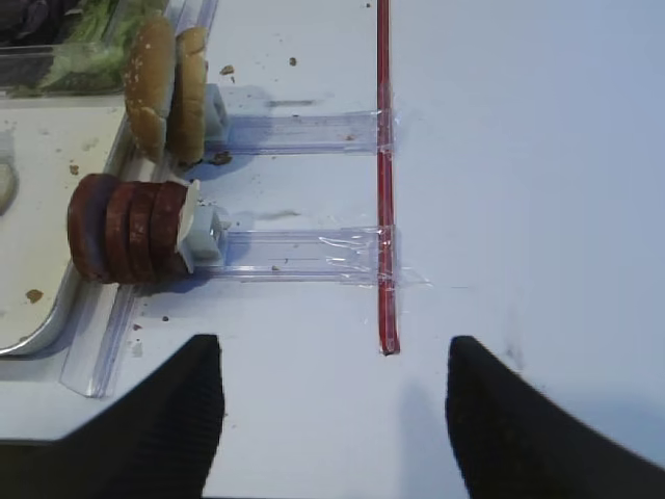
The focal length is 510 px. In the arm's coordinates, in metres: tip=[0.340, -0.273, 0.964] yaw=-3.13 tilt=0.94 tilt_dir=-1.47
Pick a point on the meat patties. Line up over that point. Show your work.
Meat patties: pixel (125, 229)
Spot straight below the gripper: (371, 471)
Gap right in the picture ≈ -0.130 m
Gap up in the picture ≈ 0.119 m
Picture right, in the arm's axes = (cos(yaw), sin(yaw)) = (cos(-3.13), sin(-3.13)) = (-1.000, -0.012)
Picture up, in the arm's axes = (-sin(yaw), cos(yaw)) = (0.012, -1.000)
Move = gap right * picture right + gap up * picture up = -0.130 * (-1.000, -0.012) + 0.119 * (0.012, -1.000) = (0.131, -0.117) m
Target = tip + move = (0.340, -0.273) + (0.131, -0.117) = (0.471, -0.390) m
Distance to move = sqrt(0.131^2 + (-0.117)^2) = 0.176 m
Lined up before the move (within 0.02 m)? 0.176 >= 0.02, so no
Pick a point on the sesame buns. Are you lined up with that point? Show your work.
Sesame buns: pixel (165, 89)
Spot straight below the gripper: (371, 471)
Gap right in the picture ≈ -0.110 m
Gap up in the picture ≈ 0.196 m
Picture right, in the arm's axes = (cos(yaw), sin(yaw)) = (cos(-3.13), sin(-3.13)) = (-1.000, -0.012)
Picture up, in the arm's axes = (-sin(yaw), cos(yaw)) = (0.012, -1.000)
Move = gap right * picture right + gap up * picture up = -0.110 * (-1.000, -0.012) + 0.196 * (0.012, -1.000) = (0.112, -0.195) m
Target = tip + move = (0.340, -0.273) + (0.112, -0.195) = (0.452, -0.468) m
Distance to move = sqrt(0.112^2 + (-0.195)^2) = 0.225 m
Lined up (within 0.02 m)? 0.225 >= 0.02, so no
